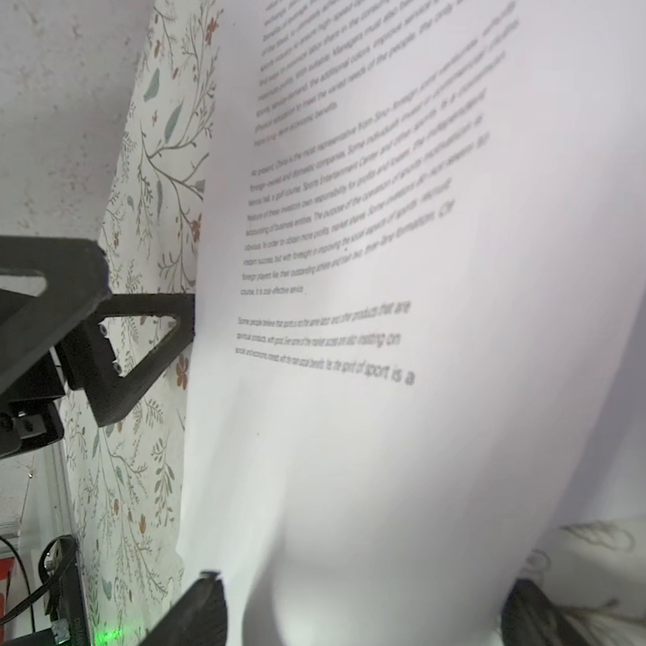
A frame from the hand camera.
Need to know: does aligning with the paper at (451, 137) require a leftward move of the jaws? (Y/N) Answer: N
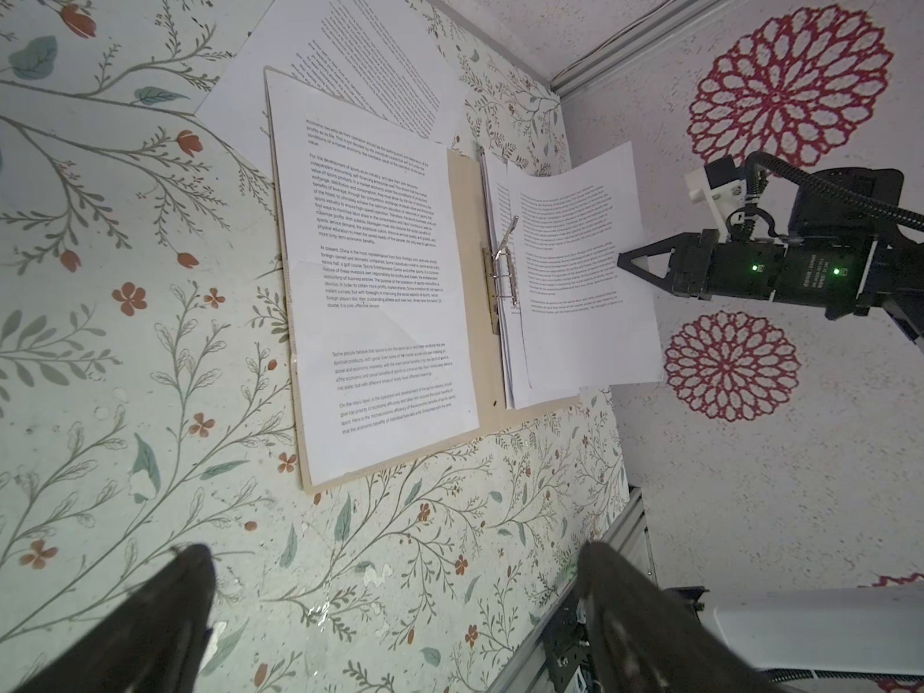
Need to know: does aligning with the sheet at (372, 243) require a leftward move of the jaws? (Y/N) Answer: Y
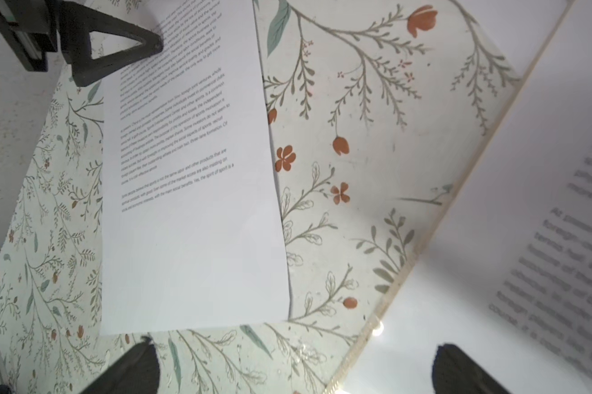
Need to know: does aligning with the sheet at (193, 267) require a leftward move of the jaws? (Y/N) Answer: Y
